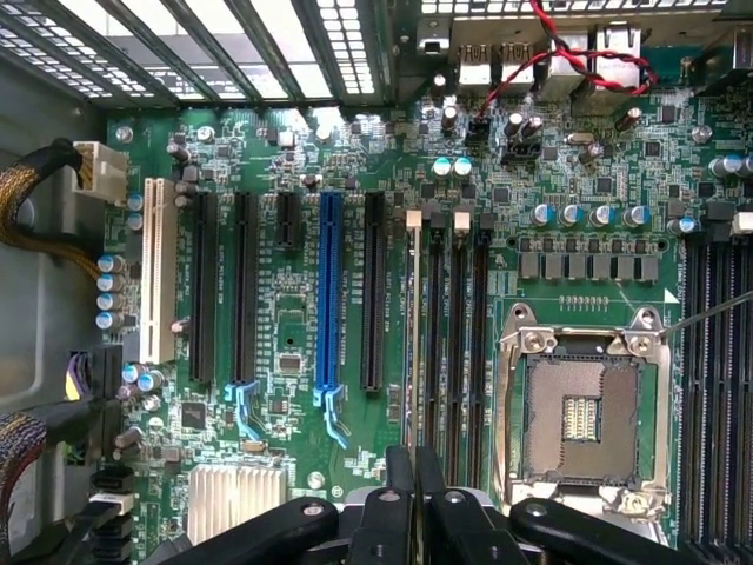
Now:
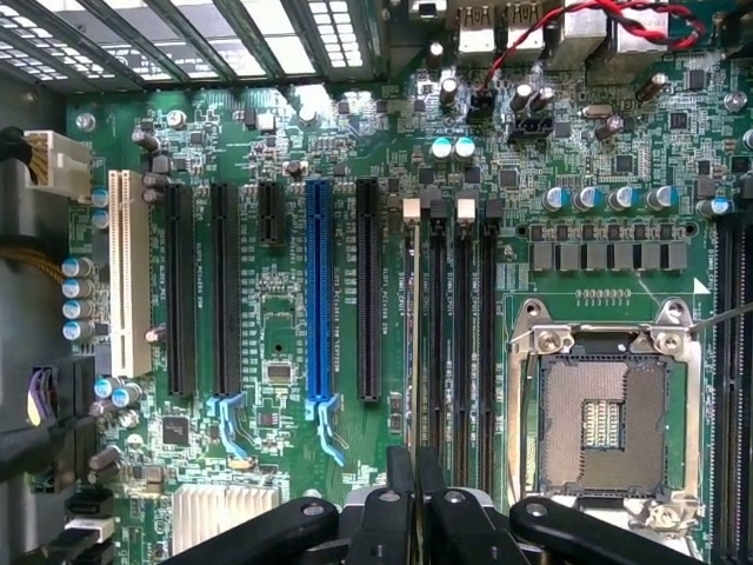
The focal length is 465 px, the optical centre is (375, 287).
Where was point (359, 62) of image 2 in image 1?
[371, 90]
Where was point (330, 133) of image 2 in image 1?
[343, 151]
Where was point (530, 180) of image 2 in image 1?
[520, 197]
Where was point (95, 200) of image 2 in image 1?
[131, 204]
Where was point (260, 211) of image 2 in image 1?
[278, 218]
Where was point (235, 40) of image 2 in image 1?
[262, 66]
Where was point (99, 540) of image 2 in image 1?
[120, 513]
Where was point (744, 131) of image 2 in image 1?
[709, 160]
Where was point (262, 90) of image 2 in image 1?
[284, 110]
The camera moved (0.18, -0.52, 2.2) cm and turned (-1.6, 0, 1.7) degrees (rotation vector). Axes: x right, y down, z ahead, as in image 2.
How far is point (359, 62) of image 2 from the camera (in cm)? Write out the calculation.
In image 1: (371, 90)
Lens distortion: small
Without the rotation = (371, 90) rotated by (1.6, 0, -1.7) degrees = (365, 75)
Shift in y = 75 - 62 = 13 px
Pixels from centre = 75 - 287 = -212 px
Depth = (focal length × move down - pixels from centre × move ahead) / shift = (465 × (-0.52) - (-212) × 2.2) / 13 = (-241.8 - (-466.4)) / 13 = 224.6 / 13 = 17.3 cm
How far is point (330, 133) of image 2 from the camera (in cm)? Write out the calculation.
In image 1: (343, 151)
Lens distortion: small
Without the rotation = (343, 151) rotated by (1.6, 0, -1.7) degrees = (338, 138)
Shift in x = 338 - 330 = 8 px, too small to triangulate
Depth ≈ 19.7 cm
